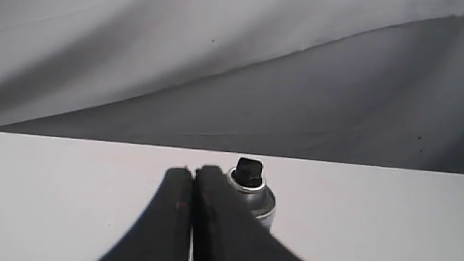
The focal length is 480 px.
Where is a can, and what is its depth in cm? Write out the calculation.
Position in the image: (246, 177)
Edge pixels: (237, 162), (274, 212)
Apparent size = sqrt((274 - 237)^2 + (212 - 162)^2) = 62 px
Actual size ≈ 5.2 cm
Depth = focal length * actual size / apparent size = 480 * 5.2 / 62 = 40.3 cm
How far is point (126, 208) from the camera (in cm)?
55.0
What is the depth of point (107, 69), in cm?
87.1
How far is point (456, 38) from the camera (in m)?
0.948
